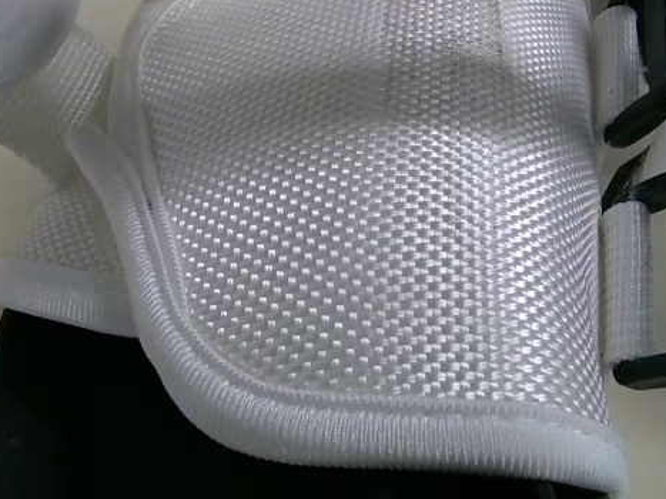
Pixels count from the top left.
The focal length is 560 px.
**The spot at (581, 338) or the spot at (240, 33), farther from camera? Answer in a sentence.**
Of the two, the spot at (581, 338) and the spot at (240, 33), the farther is the spot at (240, 33).

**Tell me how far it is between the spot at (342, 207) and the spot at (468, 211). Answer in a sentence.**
The spot at (342, 207) and the spot at (468, 211) are 0.016 m apart.

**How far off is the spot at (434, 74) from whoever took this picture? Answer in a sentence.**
The spot at (434, 74) has a depth from the camera of 0.082 m.

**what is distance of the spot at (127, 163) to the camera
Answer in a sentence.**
The spot at (127, 163) appears at a camera distance of 0.088 m.

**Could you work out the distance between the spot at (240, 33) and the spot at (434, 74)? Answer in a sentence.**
The actual distance between the spot at (240, 33) and the spot at (434, 74) is close to 0.035 m.

